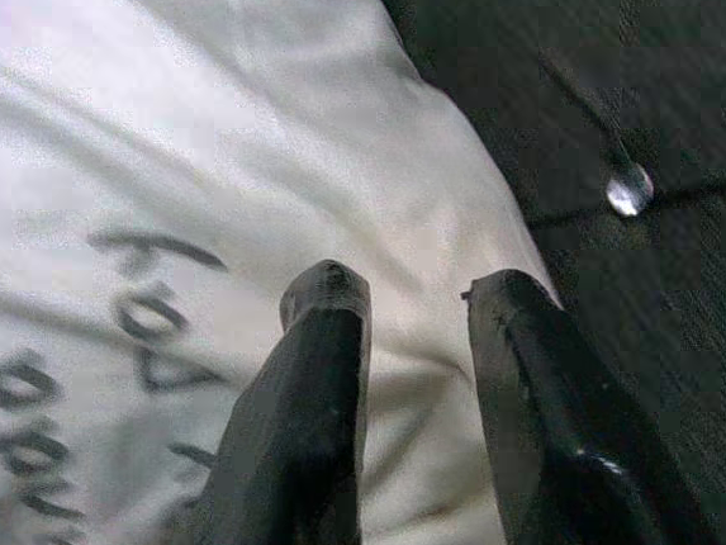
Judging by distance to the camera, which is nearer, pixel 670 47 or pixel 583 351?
pixel 583 351

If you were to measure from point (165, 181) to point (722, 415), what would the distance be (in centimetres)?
20.1

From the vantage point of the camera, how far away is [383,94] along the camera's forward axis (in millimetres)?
205

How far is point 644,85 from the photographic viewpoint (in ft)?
0.672

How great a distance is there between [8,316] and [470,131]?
7.09 inches

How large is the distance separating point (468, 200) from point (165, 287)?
0.099 m

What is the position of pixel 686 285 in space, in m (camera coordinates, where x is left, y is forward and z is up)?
(-0.123, 0.192, -0.005)

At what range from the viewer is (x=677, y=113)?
192 mm

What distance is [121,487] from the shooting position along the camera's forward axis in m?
0.145

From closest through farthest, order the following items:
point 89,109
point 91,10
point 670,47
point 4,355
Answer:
1. point 4,355
2. point 89,109
3. point 91,10
4. point 670,47

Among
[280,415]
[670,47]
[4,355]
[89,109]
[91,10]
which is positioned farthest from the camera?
[670,47]

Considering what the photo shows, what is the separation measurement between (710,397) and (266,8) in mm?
226

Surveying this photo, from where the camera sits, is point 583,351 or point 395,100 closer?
point 583,351

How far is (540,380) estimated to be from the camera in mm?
65

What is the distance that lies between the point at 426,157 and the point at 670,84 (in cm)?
10.2

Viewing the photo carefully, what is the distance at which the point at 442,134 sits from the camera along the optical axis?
20.5 centimetres

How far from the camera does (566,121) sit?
243mm

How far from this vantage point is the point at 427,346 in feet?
0.456

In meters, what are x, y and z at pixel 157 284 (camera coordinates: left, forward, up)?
(0.055, 0.139, -0.003)

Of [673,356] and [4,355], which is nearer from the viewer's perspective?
[4,355]

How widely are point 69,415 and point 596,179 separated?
219 mm

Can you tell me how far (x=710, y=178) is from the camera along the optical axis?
7.19 inches

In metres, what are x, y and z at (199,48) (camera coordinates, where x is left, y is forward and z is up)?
(0.055, 0.174, 0.076)
